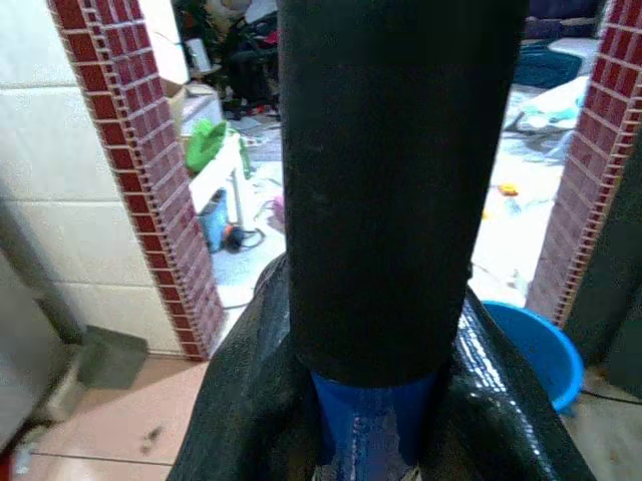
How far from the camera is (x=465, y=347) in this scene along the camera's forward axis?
6.2cm

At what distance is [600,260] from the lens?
820 mm

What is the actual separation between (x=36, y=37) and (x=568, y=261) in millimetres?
1089

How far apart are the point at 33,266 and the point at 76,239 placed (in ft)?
0.41

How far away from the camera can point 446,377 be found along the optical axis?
0.06 metres

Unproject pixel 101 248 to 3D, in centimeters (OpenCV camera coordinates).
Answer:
(-50.5, 2.9, 93.8)

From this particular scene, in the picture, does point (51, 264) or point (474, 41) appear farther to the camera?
point (51, 264)

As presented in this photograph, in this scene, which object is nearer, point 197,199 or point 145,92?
point 145,92

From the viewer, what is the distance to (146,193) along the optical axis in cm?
83.0

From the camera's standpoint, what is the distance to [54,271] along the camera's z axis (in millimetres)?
1005

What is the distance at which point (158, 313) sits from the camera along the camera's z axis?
40.46 inches

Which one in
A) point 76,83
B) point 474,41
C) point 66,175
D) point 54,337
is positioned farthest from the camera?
point 54,337

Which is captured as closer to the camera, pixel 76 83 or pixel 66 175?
pixel 76 83

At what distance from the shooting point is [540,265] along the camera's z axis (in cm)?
100.1

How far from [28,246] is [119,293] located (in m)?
0.22

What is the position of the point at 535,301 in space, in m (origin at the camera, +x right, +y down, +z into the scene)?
(0.535, 0.165, 1.021)

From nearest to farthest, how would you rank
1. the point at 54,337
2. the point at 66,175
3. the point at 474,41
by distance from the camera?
the point at 474,41 → the point at 66,175 → the point at 54,337

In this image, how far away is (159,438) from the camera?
928 millimetres

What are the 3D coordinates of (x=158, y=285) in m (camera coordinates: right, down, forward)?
(-0.384, 0.118, 0.966)

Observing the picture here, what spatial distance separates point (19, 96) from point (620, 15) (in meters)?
1.09

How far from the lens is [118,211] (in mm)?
870

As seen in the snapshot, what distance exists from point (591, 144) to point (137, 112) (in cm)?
87.5
